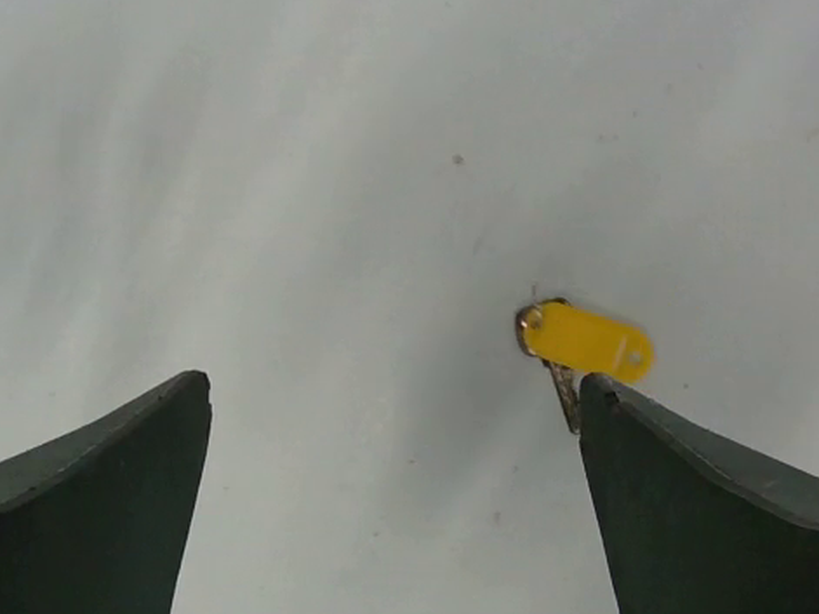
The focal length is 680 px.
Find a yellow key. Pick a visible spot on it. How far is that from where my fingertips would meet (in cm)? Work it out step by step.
Where the fingertips would meet: at (391, 387), depth ≈ 14.9 cm
Yellow key: at (569, 336), depth ≈ 26.7 cm
Ahead = object depth - fingertip depth = 26.7 - 14.9 = 11.8 cm
Right of the fingertips ≈ 6.9 cm
Down from the fingertips ≈ -0.7 cm
Straight-line distance = sqrt(ahead^2 + right^2 + down^2) = sqrt(11.8^2 + 6.9^2 + (-0.7)^2) = 13.7 cm
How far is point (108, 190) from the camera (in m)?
0.331
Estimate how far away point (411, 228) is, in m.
0.294
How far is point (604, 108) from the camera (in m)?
0.279
